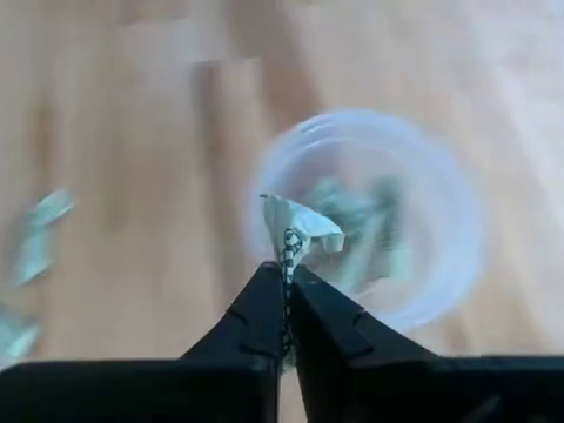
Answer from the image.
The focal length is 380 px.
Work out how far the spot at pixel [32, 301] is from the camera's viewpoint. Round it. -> Depth: 19 centimetres.
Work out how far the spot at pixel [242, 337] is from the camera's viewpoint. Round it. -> Depth: 6 centimetres.
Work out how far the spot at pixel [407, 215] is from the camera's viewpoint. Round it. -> Depth: 24 centimetres.
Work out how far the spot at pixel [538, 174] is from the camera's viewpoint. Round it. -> Depth: 27 centimetres.
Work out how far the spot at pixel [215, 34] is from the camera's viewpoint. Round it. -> Depth: 27 centimetres.
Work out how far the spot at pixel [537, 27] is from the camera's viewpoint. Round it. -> Depth: 32 centimetres.
